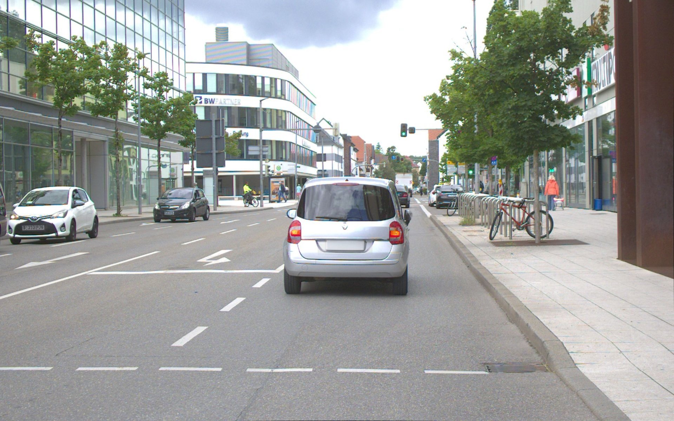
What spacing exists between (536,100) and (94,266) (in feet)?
33.2

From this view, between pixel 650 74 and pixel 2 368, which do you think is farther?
pixel 650 74

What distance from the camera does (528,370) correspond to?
31.9ft

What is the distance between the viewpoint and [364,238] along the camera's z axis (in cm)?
1500

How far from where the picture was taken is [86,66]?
44981mm

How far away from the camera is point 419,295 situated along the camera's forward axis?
51.3 ft

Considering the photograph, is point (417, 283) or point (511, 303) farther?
point (417, 283)

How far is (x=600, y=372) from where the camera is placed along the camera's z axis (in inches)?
366

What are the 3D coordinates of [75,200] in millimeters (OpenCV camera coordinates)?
(-6984, -148, 32371)

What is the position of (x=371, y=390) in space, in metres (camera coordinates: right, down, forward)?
(0.26, 1.31, 8.58)

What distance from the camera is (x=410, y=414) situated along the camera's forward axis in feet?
25.8

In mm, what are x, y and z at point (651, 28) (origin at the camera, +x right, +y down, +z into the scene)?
(4905, -2726, 18614)

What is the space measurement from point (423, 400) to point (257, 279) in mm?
9442

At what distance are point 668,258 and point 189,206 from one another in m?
33.1

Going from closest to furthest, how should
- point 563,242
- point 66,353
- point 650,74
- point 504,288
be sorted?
point 66,353
point 504,288
point 650,74
point 563,242

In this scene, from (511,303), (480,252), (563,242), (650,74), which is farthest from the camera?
(563,242)

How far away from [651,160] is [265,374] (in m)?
10.9

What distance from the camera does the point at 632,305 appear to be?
1323 cm

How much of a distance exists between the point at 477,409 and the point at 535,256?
13.4 metres

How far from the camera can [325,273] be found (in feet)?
49.8

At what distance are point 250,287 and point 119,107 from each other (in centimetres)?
4099

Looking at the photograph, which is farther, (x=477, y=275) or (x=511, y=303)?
(x=477, y=275)

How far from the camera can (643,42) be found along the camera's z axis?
20.2 m
